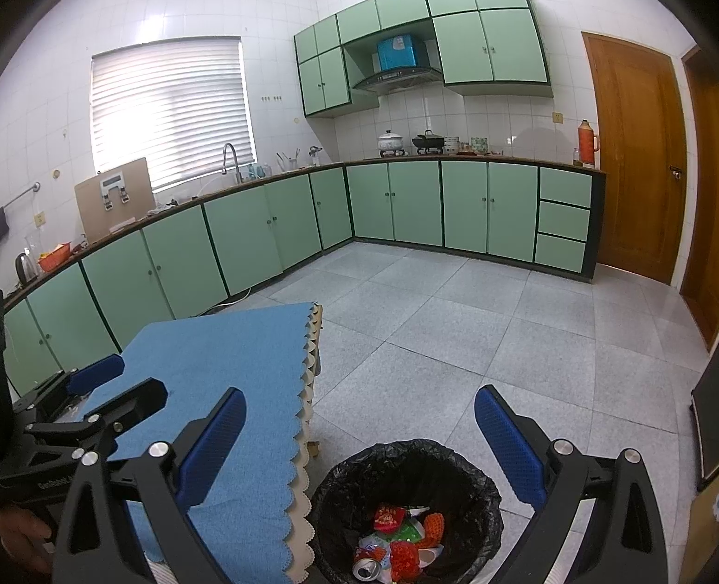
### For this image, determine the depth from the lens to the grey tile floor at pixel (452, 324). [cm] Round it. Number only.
134

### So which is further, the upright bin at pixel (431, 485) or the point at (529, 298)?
point at (529, 298)

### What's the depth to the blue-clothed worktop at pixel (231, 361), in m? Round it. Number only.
0.49

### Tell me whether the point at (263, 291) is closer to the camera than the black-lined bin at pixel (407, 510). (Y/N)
N

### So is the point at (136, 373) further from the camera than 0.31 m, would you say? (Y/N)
Y

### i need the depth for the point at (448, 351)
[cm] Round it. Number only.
118

